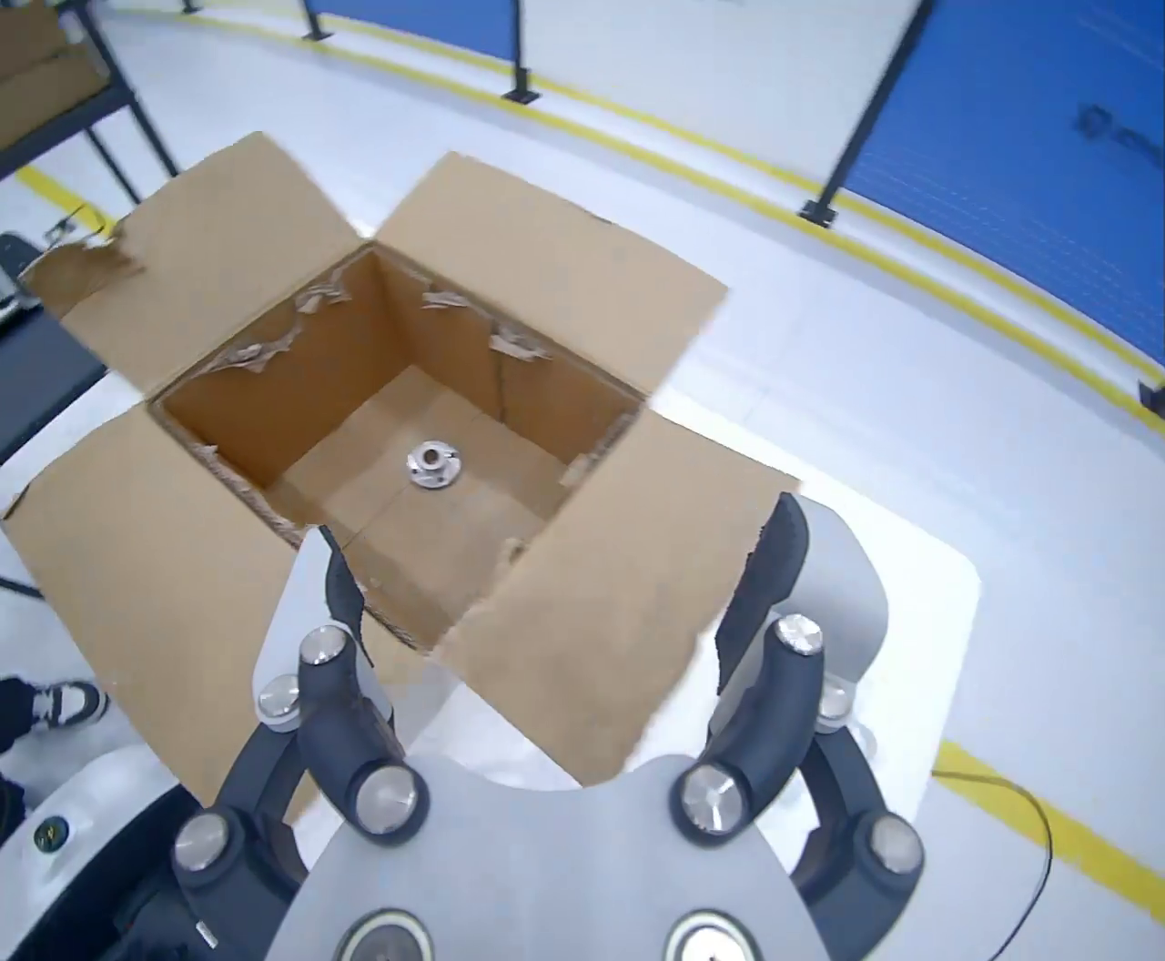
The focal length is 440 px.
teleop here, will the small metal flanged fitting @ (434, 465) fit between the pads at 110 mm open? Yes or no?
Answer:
Yes.
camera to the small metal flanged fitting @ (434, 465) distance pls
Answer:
455 mm.
